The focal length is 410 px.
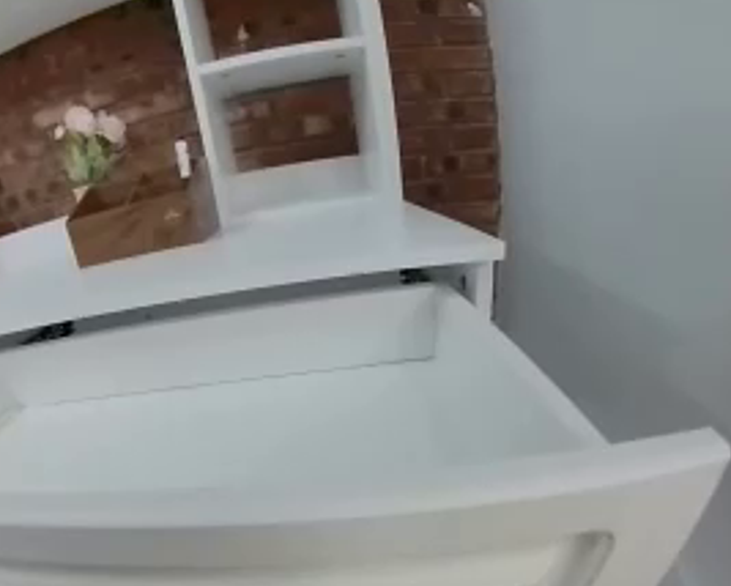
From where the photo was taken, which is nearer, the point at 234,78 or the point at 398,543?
the point at 398,543

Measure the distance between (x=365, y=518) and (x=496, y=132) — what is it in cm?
103.6

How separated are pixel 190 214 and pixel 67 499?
0.45 m

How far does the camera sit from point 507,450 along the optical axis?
25.6cm

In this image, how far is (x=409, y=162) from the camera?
994 millimetres

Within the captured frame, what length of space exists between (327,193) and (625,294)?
1.916ft

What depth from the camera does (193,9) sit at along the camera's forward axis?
63.3 centimetres

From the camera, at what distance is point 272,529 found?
0.12 metres

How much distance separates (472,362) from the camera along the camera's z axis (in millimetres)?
331

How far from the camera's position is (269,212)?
0.69 meters

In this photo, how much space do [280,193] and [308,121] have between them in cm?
18.3

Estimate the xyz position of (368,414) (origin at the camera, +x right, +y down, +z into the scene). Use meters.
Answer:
(0.005, 0.105, 0.355)

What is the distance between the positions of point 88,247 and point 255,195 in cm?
42.5

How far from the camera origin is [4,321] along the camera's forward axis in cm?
31.6

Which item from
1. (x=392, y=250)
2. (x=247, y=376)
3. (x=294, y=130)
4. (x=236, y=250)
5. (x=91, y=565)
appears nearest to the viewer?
(x=91, y=565)

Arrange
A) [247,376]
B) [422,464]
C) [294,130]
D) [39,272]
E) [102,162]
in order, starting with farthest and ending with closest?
[294,130] > [102,162] > [39,272] > [247,376] > [422,464]

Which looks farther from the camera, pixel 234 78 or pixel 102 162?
pixel 102 162

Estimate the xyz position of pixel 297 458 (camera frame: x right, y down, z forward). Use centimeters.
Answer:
(-5.0, 12.8, 30.2)

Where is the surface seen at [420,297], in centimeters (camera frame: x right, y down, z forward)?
(5.3, 0.3, 41.4)

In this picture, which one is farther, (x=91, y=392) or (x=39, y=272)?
(x=39, y=272)

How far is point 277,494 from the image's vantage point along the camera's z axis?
0.13 metres

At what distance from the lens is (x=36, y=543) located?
0.11 metres

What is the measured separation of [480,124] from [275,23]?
0.50 metres
